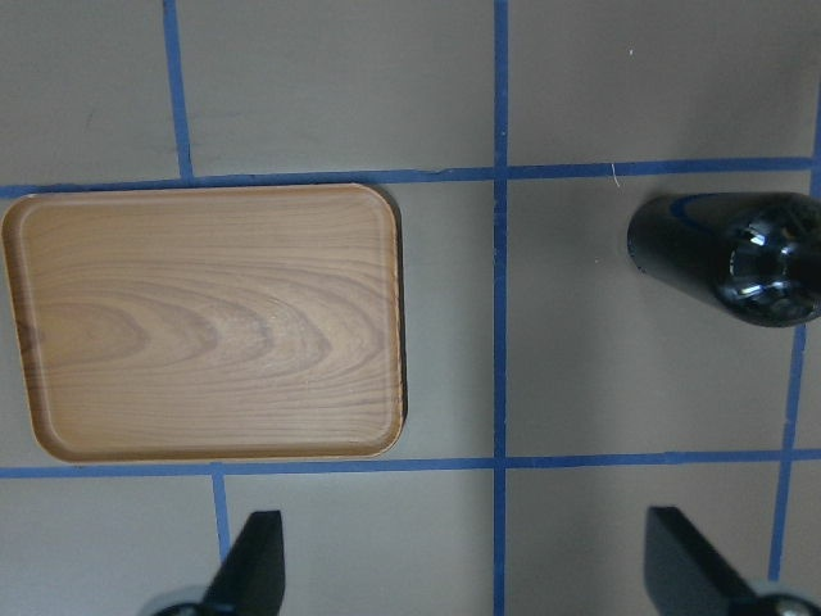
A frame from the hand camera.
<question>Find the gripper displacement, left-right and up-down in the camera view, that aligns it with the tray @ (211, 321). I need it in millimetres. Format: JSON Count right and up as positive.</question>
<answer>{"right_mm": -178, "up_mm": 14}</answer>
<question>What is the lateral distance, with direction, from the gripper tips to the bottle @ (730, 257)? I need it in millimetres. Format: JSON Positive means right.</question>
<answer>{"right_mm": 154}</answer>
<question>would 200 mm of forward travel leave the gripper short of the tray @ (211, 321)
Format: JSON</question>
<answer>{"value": true}</answer>
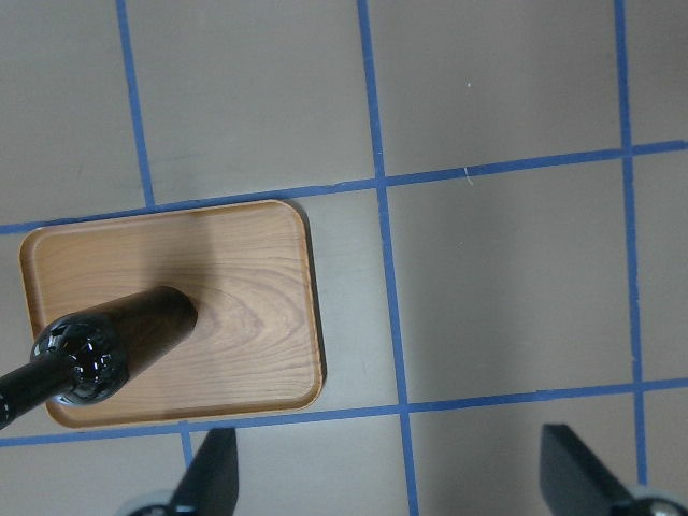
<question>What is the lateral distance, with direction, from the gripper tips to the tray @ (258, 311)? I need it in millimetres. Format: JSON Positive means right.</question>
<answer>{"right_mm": -107}</answer>
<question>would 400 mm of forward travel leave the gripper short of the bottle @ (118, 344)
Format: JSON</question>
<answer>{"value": false}</answer>
